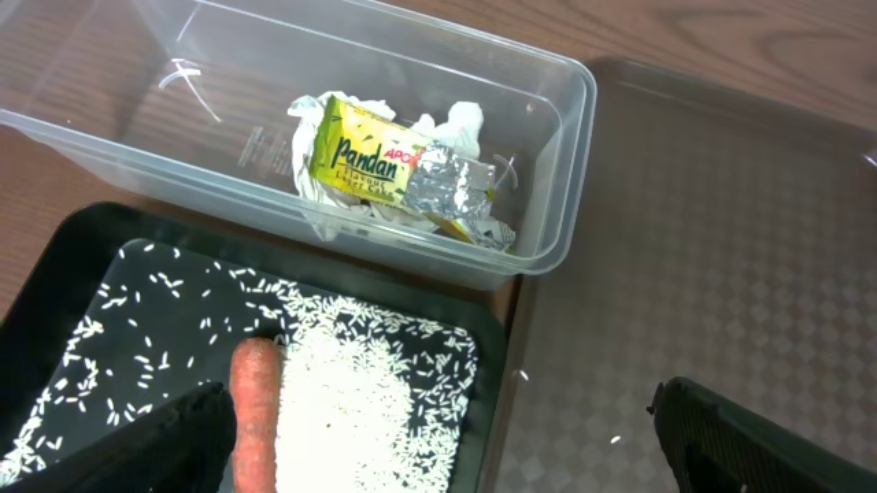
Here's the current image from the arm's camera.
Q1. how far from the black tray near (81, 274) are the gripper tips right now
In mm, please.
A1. 284 millimeters

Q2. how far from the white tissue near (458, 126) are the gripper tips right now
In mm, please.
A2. 241 millimeters

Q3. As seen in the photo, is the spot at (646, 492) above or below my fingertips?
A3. below

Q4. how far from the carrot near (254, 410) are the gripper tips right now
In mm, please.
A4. 194 millimeters

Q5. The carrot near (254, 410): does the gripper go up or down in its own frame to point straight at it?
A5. down

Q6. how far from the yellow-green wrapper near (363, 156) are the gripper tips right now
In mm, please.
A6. 210 millimeters

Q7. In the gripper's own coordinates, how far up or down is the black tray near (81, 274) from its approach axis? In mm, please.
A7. down: 63 millimeters

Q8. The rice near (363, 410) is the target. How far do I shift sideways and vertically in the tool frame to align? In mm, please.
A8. left: 47 millimeters and down: 138 millimeters

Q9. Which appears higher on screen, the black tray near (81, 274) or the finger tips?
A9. the black tray near (81, 274)

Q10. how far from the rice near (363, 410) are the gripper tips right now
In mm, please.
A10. 196 millimeters

